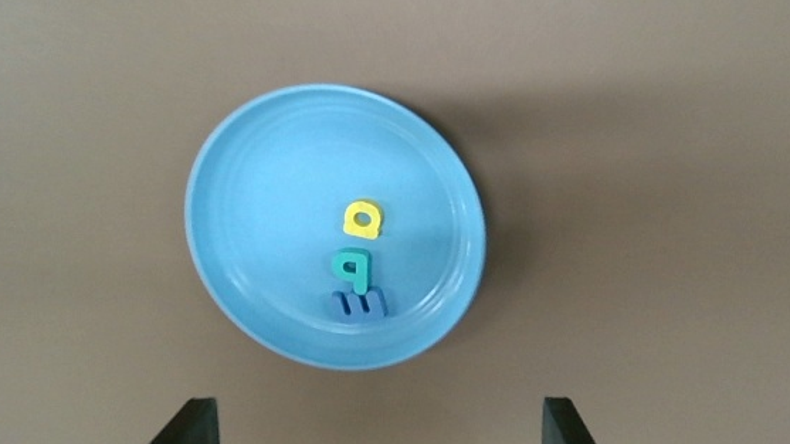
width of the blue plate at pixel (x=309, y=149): 7.7 inches
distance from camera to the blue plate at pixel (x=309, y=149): 13.9 inches
